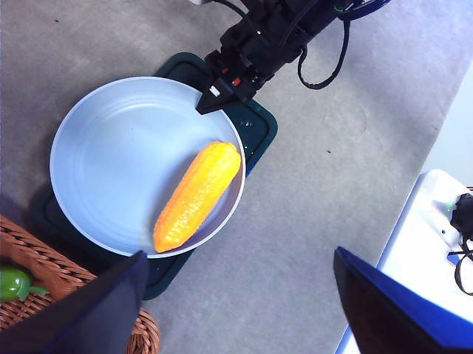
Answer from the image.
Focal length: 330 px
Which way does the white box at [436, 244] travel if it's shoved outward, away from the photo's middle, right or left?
right
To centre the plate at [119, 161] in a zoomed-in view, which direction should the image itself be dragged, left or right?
right
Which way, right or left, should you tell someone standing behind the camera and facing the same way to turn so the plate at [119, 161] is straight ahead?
left
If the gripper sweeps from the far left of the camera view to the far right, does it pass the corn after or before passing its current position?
before
